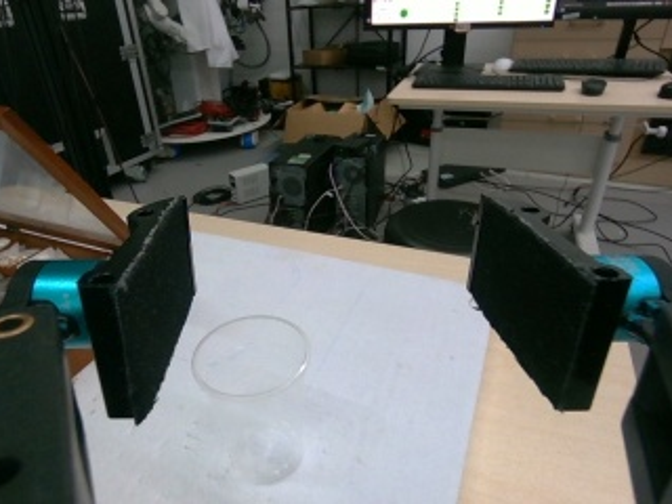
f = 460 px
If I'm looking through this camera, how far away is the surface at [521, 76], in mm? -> 1472 millimetres
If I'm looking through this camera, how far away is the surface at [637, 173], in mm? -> 2297 millimetres
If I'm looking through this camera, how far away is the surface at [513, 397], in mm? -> 361 millimetres
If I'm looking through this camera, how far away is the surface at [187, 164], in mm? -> 2873 millimetres
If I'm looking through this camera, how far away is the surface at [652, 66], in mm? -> 1523 millimetres
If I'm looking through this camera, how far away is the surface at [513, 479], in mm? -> 305 millimetres
